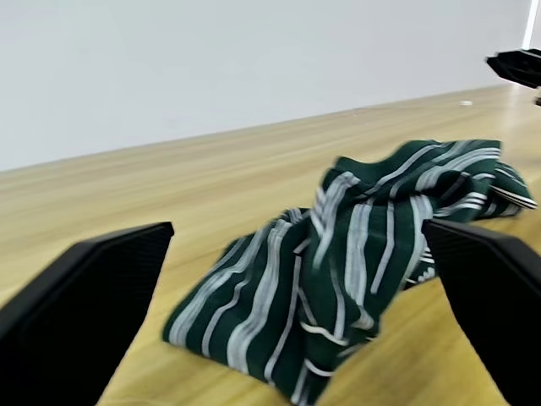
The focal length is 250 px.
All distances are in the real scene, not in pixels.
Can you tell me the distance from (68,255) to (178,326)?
10.7cm

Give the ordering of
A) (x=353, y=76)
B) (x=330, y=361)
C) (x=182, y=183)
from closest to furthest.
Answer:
(x=330, y=361) < (x=182, y=183) < (x=353, y=76)

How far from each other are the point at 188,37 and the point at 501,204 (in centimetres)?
57.8

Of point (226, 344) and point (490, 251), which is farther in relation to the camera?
point (226, 344)

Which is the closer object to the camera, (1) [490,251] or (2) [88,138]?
(1) [490,251]

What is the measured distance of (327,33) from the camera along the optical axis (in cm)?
63.9

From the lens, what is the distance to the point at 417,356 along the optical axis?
13.7 cm

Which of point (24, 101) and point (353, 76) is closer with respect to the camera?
point (24, 101)

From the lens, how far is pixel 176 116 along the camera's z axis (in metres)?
0.563

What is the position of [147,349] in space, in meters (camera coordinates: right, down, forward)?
(-0.075, 0.077, 0.149)

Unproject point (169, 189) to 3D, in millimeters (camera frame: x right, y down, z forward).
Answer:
(-148, -37, 354)

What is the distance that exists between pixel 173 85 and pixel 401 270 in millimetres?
563

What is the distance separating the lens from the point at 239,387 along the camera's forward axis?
0.128 m

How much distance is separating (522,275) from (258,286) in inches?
5.12

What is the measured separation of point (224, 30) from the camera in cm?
53.0

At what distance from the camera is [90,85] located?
1.523ft

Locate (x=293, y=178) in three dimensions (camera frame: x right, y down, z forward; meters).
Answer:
(0.025, -0.056, 0.371)

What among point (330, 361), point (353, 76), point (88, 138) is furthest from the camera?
point (353, 76)

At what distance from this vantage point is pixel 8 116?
16.71 inches

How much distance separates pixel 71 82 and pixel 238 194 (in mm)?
392

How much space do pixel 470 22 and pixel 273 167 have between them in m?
0.916

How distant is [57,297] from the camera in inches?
1.97

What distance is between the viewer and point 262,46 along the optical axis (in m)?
0.586
